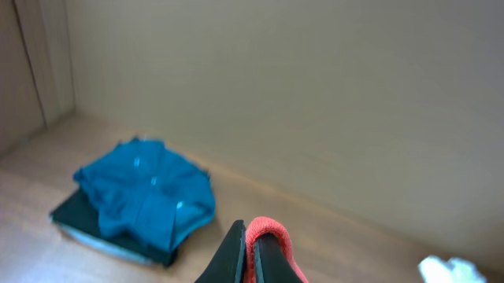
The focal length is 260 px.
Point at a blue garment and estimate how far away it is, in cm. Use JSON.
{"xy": [147, 189], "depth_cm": 54.9}
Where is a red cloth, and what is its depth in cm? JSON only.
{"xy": [263, 225], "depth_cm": 8.6}
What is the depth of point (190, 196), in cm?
55.9
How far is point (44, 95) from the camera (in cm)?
67.2
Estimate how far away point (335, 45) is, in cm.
54.3
